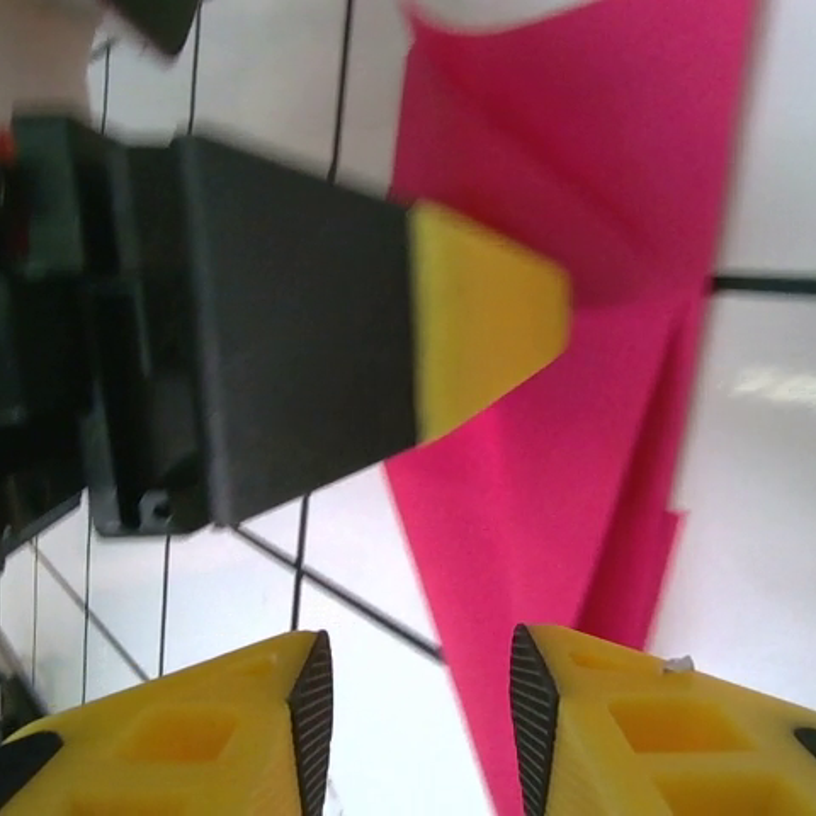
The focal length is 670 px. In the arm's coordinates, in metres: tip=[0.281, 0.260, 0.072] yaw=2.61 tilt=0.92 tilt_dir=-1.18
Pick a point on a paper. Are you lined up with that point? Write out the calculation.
Paper: at (595, 340)
Where the gripper would land if it went straight down: (639, 591)
Error right in the picture ≈ -0.006 m
Error up in the picture ≈ 0.051 m
Picture right, in the arm's axes = (cos(yaw), sin(yaw)) = (cos(2.61), sin(2.61)) = (-0.862, 0.507)
Picture up, in the arm's axes = (-sin(yaw), cos(yaw)) = (-0.507, -0.862)
Move = error right * picture right + error up * picture up = -0.006 * (-0.862, 0.507) + 0.051 * (-0.507, -0.862) = (-0.021, -0.047) m
New position = tip + move = (0.281, 0.260) + (-0.021, -0.047) = (0.260, 0.213) m
Distance to move = sqrt((-0.021)^2 + (-0.047)^2) = 0.051 m
Lined up (within 0.02 m)? 0.051 >= 0.02, so no
